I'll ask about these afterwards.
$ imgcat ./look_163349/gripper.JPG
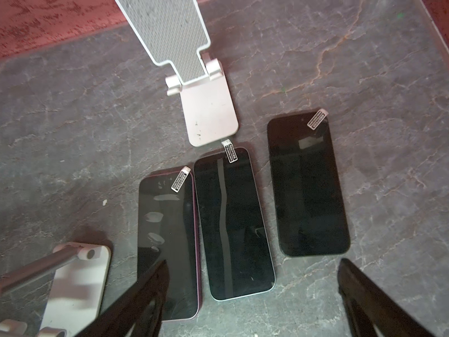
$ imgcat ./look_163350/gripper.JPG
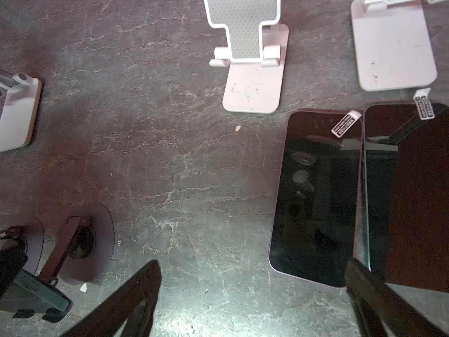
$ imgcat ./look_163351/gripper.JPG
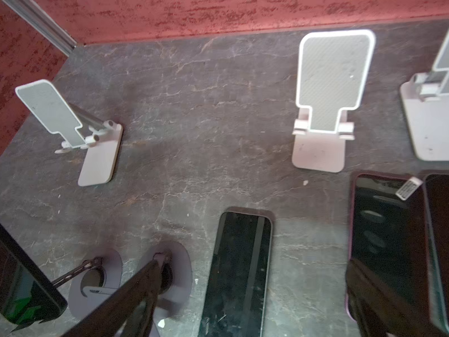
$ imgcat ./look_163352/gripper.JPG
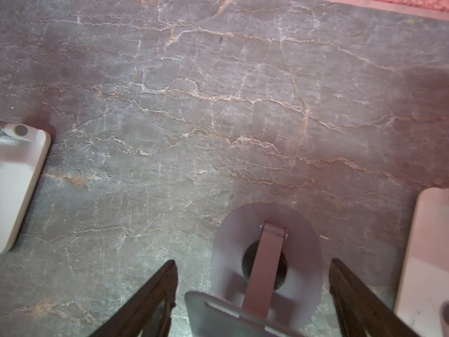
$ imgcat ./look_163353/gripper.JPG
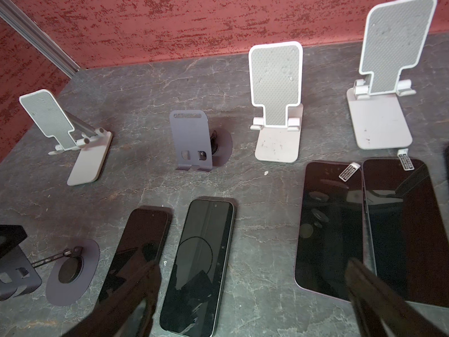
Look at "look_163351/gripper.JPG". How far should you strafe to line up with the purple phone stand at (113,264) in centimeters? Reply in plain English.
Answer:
It's 19.6 cm left.
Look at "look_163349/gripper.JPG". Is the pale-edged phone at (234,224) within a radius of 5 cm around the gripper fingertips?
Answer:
no
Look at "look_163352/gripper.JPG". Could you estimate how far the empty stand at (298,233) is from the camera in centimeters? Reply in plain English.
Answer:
Roughly 14.5 cm.
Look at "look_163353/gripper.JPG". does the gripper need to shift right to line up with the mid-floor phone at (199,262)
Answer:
no
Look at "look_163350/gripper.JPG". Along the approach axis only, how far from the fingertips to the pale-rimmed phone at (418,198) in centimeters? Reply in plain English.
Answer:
Roughly 6.8 cm ahead of the tips.
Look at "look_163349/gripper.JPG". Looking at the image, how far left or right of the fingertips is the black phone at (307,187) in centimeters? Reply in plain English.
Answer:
Roughly 6.2 cm right for the black phone at (307,187).
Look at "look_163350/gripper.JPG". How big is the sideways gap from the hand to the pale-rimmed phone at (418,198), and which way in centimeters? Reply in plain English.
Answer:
Probably 14.0 cm right.
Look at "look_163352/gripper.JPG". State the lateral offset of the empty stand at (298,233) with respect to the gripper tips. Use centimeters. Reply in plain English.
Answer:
Best guess: 3.6 cm right.
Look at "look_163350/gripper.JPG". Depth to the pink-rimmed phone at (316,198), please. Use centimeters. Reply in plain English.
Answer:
The camera is 17.5 cm from the pink-rimmed phone at (316,198).
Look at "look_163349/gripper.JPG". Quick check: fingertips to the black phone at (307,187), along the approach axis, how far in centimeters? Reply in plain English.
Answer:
Looks like 11.6 cm.
